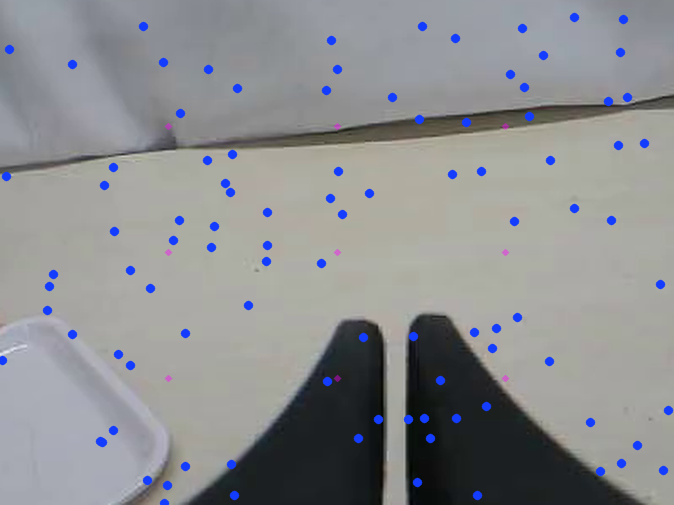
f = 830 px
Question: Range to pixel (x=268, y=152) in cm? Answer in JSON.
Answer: {"value_cm": 70.8}

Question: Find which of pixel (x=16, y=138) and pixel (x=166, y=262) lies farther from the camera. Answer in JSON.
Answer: {"value": "pixel (x=16, y=138)"}

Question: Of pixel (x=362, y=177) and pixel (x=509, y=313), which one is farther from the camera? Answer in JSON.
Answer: {"value": "pixel (x=362, y=177)"}

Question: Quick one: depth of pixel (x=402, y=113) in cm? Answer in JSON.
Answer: {"value_cm": 66.5}

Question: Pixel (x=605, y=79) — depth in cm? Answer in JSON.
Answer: {"value_cm": 62.3}

